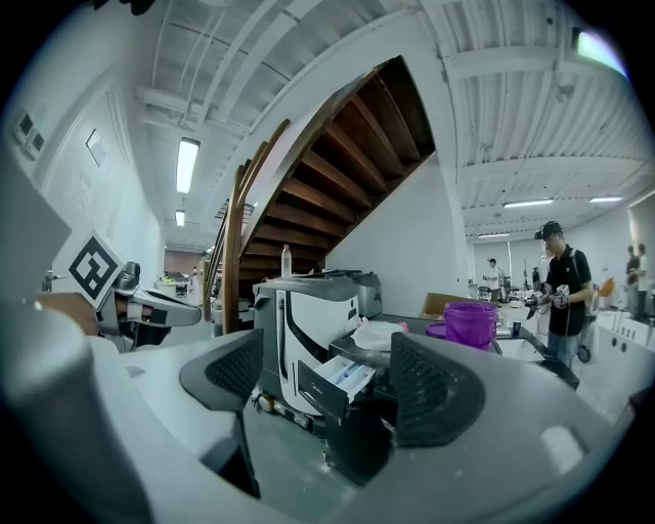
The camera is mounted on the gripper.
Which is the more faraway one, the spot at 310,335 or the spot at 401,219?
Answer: The spot at 401,219
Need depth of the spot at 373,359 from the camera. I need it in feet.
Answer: Approx. 1.3 feet
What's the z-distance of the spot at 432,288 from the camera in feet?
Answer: Approx. 4.7 feet
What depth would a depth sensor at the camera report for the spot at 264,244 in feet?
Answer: Approx. 5.5 feet
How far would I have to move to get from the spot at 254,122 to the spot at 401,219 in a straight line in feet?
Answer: Approx. 5.9 feet
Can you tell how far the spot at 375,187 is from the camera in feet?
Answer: Approx. 5.4 feet
